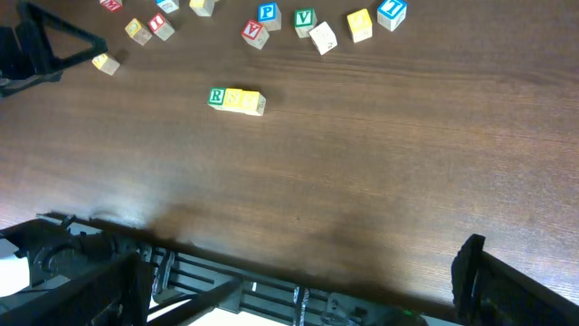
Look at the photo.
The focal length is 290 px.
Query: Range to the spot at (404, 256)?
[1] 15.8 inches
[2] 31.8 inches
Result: 1
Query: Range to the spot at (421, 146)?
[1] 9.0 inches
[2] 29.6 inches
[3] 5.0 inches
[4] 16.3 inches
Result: 4
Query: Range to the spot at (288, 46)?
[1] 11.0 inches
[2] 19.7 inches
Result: 2
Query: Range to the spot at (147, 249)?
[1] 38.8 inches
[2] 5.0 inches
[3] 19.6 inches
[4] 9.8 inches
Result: 3
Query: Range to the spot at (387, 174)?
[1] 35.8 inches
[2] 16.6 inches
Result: 2
